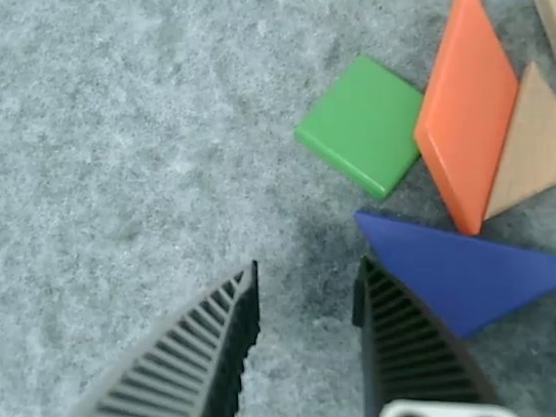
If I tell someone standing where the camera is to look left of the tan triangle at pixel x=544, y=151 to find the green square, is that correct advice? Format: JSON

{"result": "yes"}

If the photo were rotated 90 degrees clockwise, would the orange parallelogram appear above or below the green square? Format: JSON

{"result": "below"}

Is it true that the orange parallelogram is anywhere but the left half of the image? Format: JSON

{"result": "yes"}

